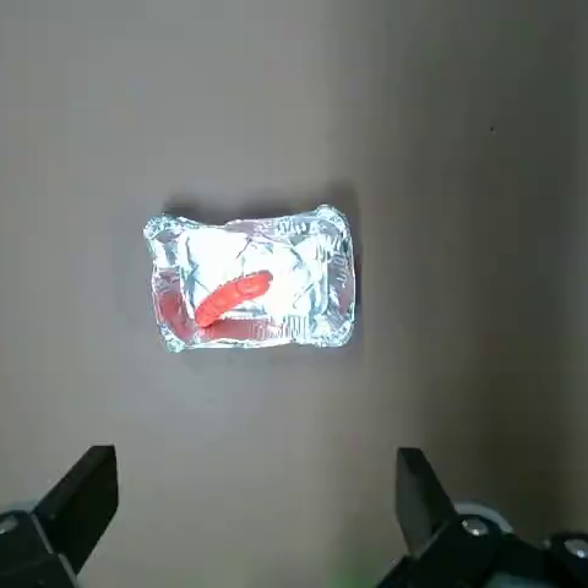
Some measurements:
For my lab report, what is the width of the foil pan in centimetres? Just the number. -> 14.5
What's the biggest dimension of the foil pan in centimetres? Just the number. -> 23.1
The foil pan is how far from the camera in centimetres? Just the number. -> 55.8
